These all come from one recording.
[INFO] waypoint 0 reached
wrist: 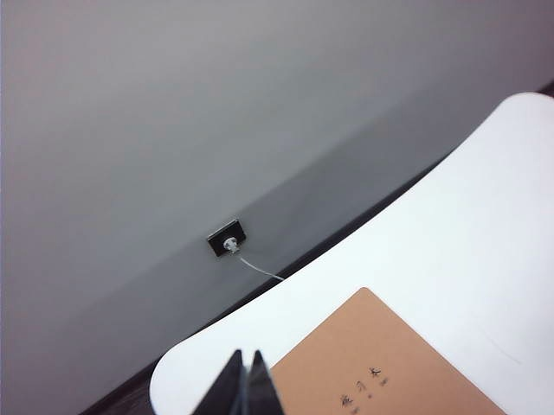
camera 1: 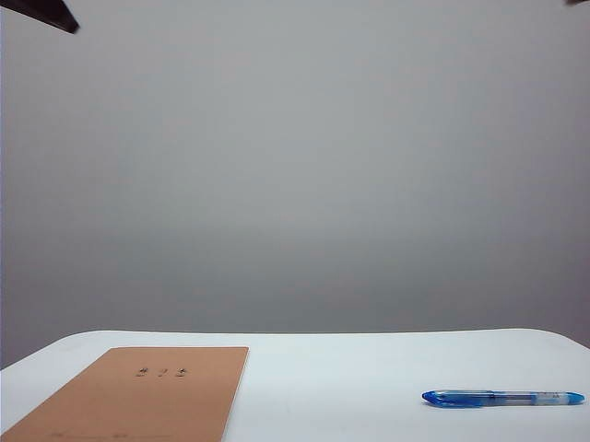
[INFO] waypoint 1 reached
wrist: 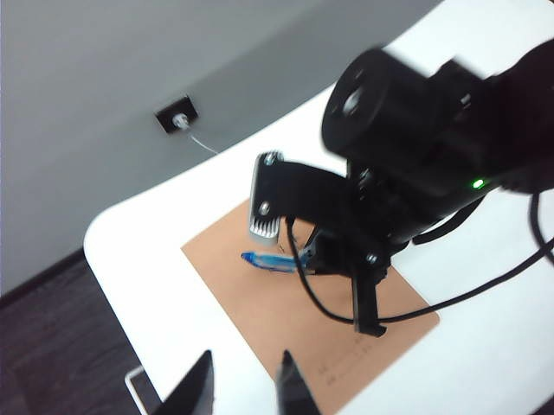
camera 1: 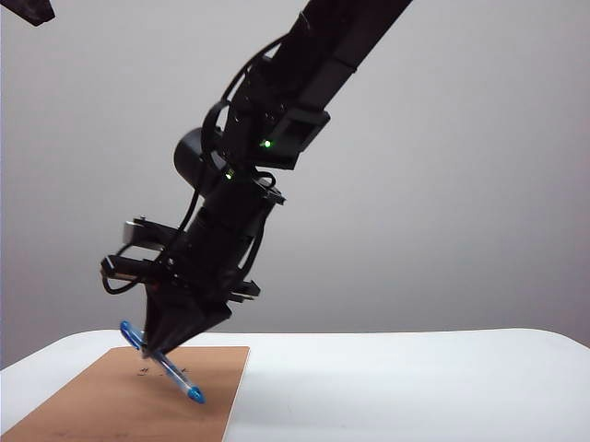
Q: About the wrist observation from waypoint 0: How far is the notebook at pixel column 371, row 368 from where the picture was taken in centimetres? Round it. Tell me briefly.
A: Close to 43 centimetres.
